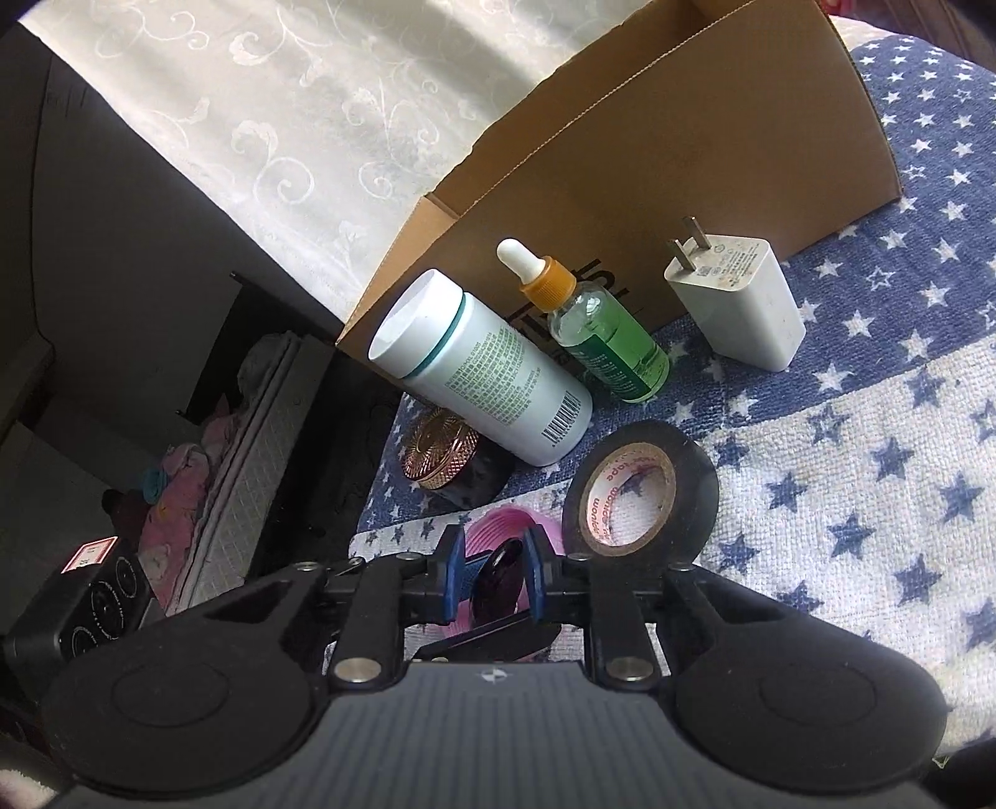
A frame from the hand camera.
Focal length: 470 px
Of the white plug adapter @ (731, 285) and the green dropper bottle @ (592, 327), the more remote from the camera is the green dropper bottle.
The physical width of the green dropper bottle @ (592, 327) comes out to 3cm.
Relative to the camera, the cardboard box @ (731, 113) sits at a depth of 13cm.
